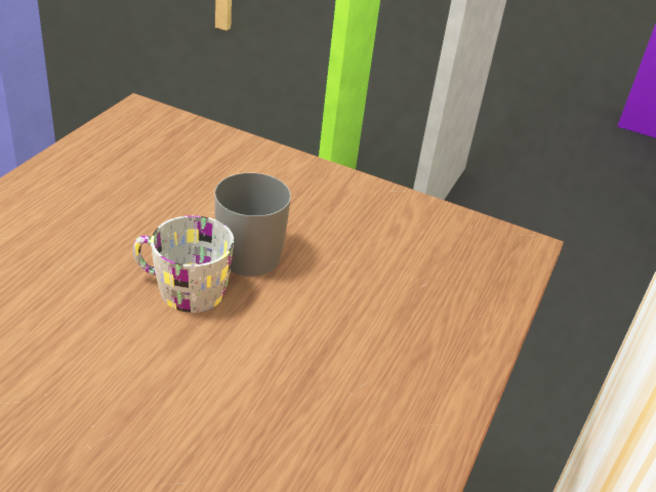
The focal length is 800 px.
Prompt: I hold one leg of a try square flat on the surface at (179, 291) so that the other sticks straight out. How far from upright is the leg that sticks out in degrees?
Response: 83°

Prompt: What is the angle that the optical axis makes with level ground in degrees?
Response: 38°

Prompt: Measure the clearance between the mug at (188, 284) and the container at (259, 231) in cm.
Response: 0.5 centimetres

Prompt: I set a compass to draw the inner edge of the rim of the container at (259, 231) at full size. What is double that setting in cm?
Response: 9.5 centimetres

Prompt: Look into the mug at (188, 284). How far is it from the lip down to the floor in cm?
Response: 7.7 centimetres

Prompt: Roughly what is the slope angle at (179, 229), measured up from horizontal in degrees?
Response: 87°

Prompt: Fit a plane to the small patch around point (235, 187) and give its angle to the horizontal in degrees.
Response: 88°

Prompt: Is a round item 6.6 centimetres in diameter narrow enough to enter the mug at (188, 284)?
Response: yes

